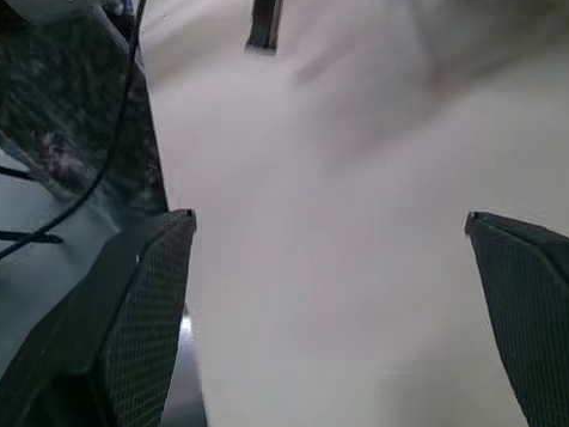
<question>Please tell me the depth of the spot at (0, 14) as seen from the camera. Roughly is fine.</question>
<answer>0.25 m</answer>
<question>Estimate how far from the lens the spot at (109, 328) is. Roughly is fine.</question>
<answer>0.06 m</answer>
<question>Going by depth from the camera, is the spot at (276, 17) the nearer one relative to the spot at (80, 302)?</question>
<answer>no</answer>
<question>Would you say the spot at (502, 315) or the spot at (372, 128) is farther from the camera?</question>
<answer>the spot at (372, 128)</answer>
<question>Judging from the image, how far is the spot at (0, 14) from the spot at (80, 302)? Roughly is fine.</question>
<answer>0.25 m</answer>
